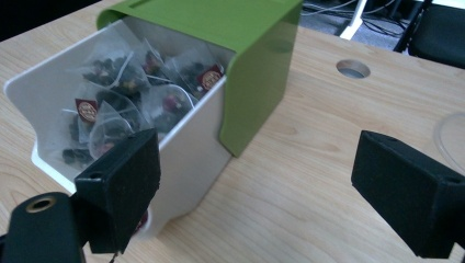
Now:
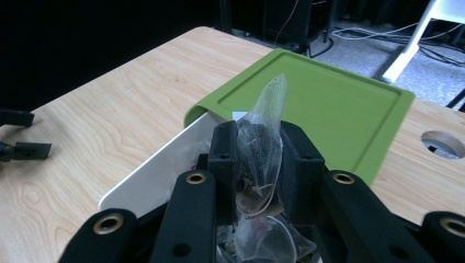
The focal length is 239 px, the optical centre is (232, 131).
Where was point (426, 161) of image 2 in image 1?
[337, 81]
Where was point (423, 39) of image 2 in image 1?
[366, 14]
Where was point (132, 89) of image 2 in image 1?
[66, 40]
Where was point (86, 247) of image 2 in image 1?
on the gripper
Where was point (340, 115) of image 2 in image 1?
[238, 11]
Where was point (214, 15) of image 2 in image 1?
out of view
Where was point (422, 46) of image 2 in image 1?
[365, 20]
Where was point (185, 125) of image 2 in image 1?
[99, 30]
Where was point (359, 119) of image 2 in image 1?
[253, 13]
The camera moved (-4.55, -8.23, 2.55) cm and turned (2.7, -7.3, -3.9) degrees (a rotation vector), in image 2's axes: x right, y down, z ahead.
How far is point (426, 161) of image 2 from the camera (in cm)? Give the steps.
In image 1: (337, 81)
Lens distortion: small
Corrected for the turn = (337, 81) rotated by (-2.7, 7.3, 3.9) degrees = (378, 98)
Parallax in y = 98 - 161 = -63 px
Pixels from centre = 98 - 131 = -33 px
Depth = (focal length · move down - pixels from centre · move ahead) / parallax = (239 · (-8.23) - (-33) · 2.55) / (-63) = (-1966.97 - (-84.15)) / (-63) = -1882.82 / (-63) = 29.9 cm
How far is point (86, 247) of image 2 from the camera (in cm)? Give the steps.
In image 1: it moves with the camera, so can't triangulate
Depth by eye ≈ 5.0 cm
